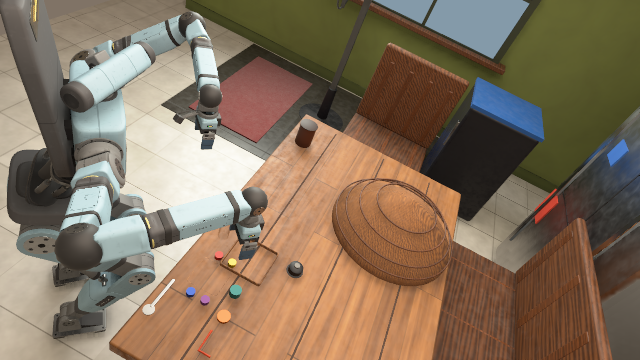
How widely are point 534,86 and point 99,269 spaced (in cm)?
381.1

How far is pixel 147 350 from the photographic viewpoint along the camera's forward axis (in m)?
1.34

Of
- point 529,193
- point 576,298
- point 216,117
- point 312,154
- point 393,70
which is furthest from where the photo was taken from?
point 529,193

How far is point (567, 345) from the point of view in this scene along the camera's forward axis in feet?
5.84

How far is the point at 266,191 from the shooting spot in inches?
78.54

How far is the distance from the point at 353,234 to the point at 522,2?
2839mm

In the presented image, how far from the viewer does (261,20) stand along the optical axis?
448.1cm

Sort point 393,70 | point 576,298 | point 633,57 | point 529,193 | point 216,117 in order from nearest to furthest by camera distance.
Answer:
point 216,117, point 576,298, point 393,70, point 633,57, point 529,193

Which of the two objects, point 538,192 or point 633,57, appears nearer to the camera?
point 633,57

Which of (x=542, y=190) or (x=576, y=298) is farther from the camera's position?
(x=542, y=190)

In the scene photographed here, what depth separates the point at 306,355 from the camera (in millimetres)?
1494

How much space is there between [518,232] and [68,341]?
2.89 metres

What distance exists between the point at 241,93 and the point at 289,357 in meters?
2.84

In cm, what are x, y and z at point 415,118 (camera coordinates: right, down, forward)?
(70.3, -45.2, 308.0)

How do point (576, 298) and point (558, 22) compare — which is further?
point (558, 22)

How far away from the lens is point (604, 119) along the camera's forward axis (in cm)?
381.7

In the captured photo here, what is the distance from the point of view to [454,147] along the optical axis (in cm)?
325.2

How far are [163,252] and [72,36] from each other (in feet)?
7.92

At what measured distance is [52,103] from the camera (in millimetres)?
1149

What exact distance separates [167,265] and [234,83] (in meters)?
2.04

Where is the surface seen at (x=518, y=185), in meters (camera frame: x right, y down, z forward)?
(2.040, 0.057, 4.303)

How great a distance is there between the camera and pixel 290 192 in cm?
204.1

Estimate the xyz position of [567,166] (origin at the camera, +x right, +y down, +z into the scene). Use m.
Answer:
(2.473, -0.135, 4.183)
